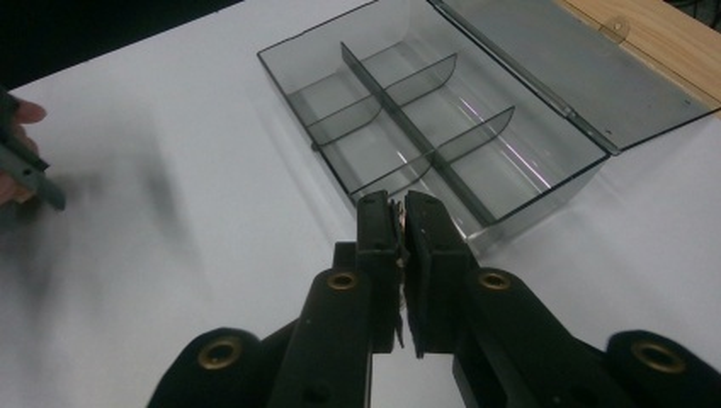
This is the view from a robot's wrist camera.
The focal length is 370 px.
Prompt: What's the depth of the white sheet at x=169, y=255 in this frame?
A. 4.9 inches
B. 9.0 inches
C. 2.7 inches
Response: B

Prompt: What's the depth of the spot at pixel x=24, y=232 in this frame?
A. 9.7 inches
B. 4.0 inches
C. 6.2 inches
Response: A

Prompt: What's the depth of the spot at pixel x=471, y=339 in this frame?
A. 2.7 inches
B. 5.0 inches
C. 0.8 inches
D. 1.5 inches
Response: A

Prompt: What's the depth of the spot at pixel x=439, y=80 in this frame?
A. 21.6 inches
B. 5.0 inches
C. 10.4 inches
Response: C

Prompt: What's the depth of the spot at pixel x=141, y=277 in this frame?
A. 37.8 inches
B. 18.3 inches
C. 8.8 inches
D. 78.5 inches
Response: C

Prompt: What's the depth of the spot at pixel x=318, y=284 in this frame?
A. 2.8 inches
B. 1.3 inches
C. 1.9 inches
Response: A

